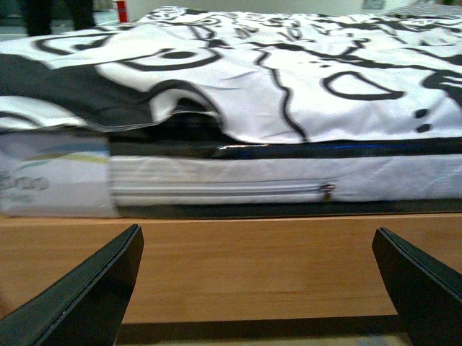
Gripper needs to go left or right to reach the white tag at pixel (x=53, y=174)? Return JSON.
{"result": "left"}
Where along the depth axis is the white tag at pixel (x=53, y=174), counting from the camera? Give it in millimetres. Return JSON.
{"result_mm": 263}
